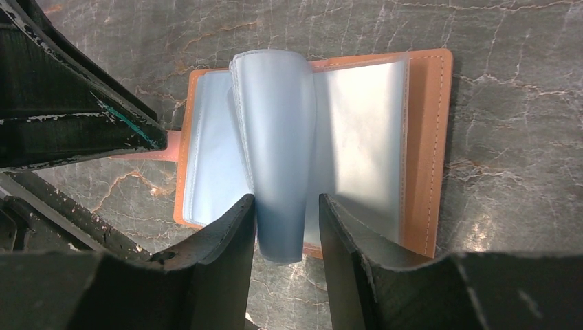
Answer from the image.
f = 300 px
- the wallet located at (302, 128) sideways correction (mm): 7 to the right
- tool tip to the wallet along axis (mm): 18
